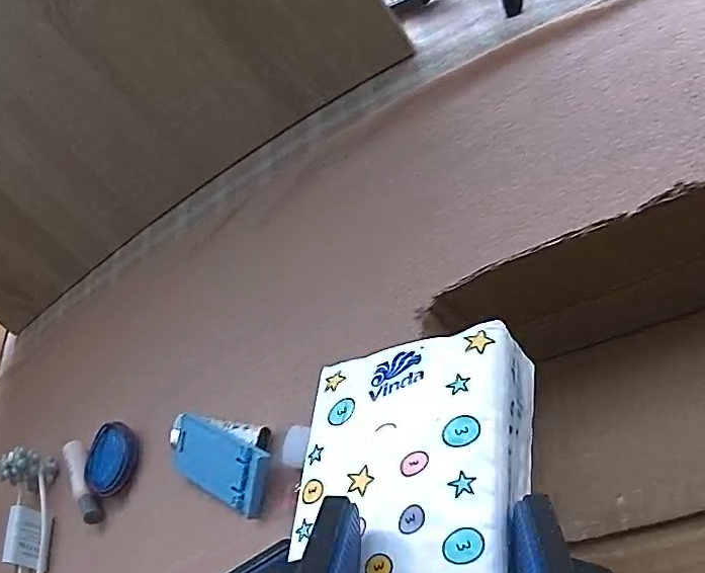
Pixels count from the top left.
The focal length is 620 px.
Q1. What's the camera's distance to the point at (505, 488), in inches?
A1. 4.7 inches

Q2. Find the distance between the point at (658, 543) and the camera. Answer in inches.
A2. 7.2 inches

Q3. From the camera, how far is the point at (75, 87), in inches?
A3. 18.0 inches

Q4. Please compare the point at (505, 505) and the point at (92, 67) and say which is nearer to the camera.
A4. The point at (505, 505)

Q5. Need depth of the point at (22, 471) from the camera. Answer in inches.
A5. 17.0 inches

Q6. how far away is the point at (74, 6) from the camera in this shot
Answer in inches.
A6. 16.1 inches

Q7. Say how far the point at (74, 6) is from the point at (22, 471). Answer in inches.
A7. 14.0 inches

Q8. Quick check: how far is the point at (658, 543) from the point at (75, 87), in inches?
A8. 19.6 inches

